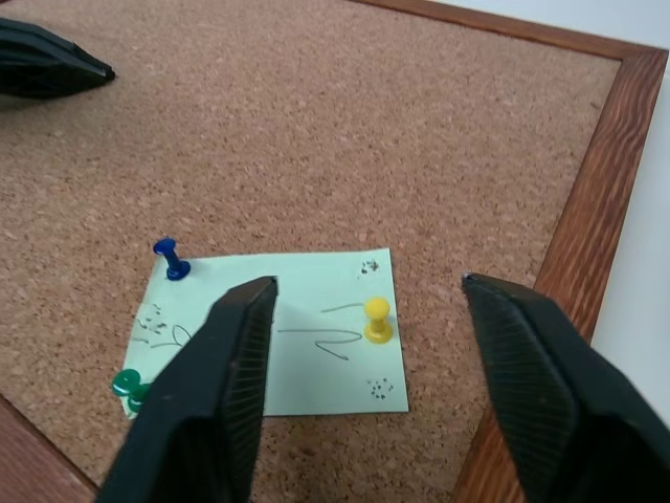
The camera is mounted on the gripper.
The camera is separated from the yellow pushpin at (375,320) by 10.9 centimeters.
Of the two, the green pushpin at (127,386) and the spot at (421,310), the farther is the spot at (421,310).
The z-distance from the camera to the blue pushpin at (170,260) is 12.5 centimeters.
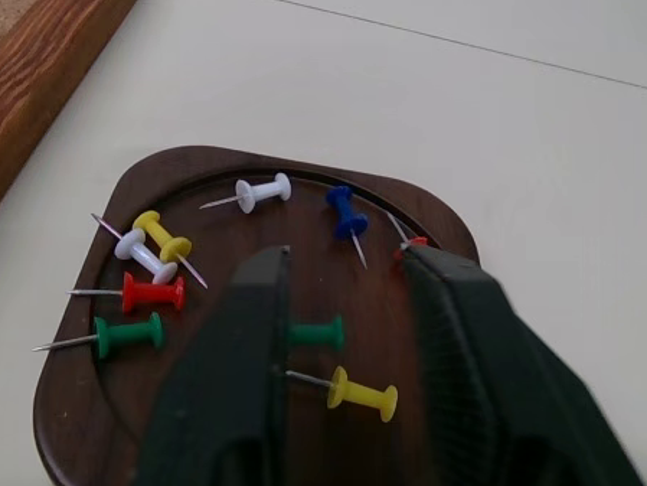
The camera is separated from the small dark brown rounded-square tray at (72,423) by 10.6 centimeters.
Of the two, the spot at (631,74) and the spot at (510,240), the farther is the spot at (631,74).
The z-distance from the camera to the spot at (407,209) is 15.9 centimeters.
